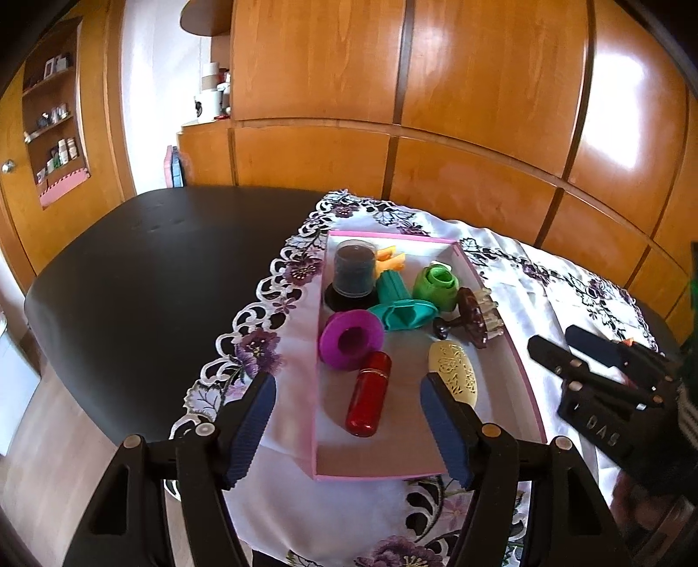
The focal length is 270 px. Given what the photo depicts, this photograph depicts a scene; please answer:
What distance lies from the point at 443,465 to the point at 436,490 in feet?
0.073

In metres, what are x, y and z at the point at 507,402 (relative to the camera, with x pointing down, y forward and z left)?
(0.095, 0.215, -0.156)

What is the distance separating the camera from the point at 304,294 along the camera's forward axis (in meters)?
0.312

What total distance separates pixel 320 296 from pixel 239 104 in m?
0.551

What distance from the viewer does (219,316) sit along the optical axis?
279 millimetres

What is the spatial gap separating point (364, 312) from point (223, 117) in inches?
27.07

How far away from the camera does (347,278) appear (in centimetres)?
26.3

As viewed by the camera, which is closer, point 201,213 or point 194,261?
point 194,261

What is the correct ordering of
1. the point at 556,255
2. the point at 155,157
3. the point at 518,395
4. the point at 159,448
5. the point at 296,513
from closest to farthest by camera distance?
the point at 159,448 < the point at 296,513 < the point at 518,395 < the point at 556,255 < the point at 155,157

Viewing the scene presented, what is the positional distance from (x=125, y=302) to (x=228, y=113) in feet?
1.793

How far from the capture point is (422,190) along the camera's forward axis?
1.718 ft

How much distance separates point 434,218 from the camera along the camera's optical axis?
1.598ft

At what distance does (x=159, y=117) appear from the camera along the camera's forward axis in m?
0.947

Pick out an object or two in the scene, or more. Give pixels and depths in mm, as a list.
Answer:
- pink tray (526, 393): 200 mm
- yellow oval soap case (454, 377): 204 mm

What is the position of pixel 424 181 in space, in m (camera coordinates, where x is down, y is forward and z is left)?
(-0.261, 0.510, -0.163)

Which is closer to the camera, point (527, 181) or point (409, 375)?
point (409, 375)

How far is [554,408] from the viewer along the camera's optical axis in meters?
0.211

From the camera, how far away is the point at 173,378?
0.215 metres
